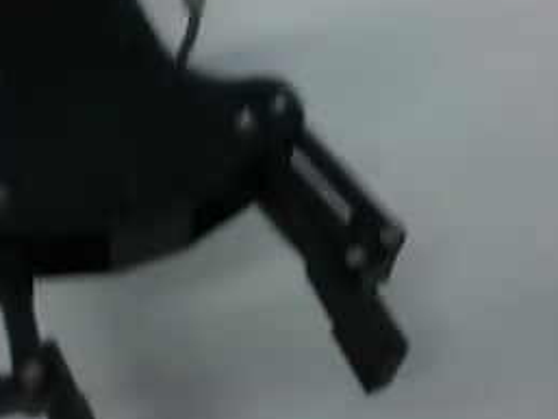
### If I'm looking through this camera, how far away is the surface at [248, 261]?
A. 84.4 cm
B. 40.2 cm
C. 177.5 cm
B. 40.2 cm

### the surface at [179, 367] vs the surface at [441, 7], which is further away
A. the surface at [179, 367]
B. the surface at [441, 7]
B. the surface at [441, 7]

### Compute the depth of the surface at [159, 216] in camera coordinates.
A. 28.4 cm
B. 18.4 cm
A. 28.4 cm

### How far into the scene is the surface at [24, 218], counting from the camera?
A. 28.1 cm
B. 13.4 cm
A. 28.1 cm

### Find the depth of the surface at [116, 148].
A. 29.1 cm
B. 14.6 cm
A. 29.1 cm

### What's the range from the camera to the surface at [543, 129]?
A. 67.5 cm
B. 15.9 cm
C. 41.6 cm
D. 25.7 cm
C. 41.6 cm

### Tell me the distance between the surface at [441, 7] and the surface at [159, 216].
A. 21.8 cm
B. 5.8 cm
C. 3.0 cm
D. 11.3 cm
A. 21.8 cm

